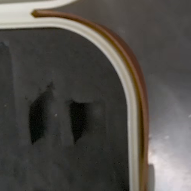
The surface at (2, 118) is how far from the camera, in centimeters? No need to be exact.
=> 10
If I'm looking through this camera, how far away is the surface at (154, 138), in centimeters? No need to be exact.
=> 16
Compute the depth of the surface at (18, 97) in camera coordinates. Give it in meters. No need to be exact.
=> 0.10
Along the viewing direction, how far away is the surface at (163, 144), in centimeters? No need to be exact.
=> 16
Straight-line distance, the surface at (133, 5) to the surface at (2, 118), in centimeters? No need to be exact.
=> 9
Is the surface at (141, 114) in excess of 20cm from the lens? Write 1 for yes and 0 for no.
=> 0
